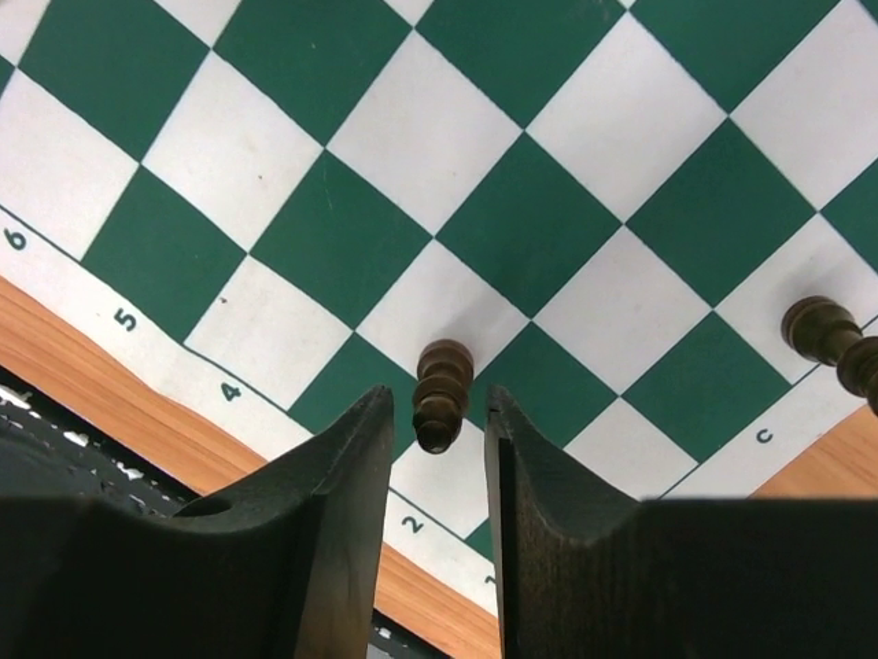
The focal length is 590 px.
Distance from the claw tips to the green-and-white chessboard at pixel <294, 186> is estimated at 7.0 cm.
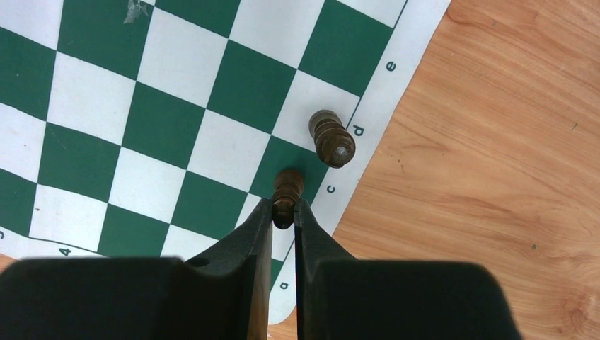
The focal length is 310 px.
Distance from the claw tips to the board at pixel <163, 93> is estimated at 8.6 cm.
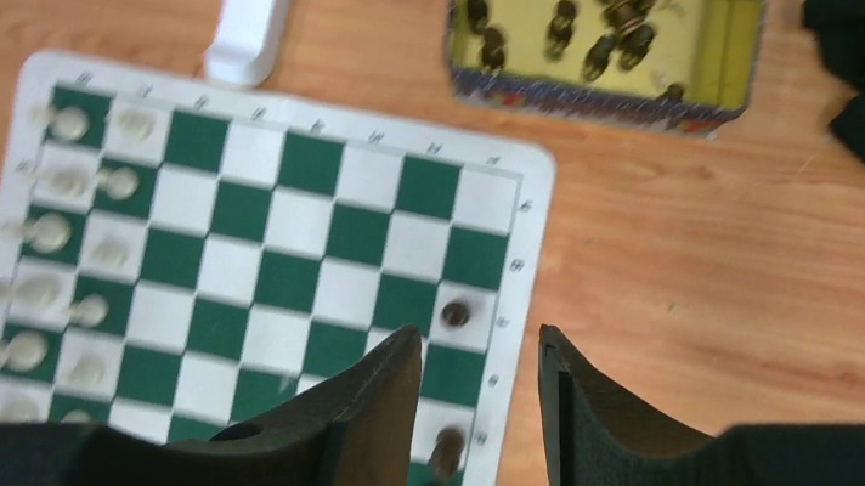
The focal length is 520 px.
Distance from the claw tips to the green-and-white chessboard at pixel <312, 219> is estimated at 21.3 cm.
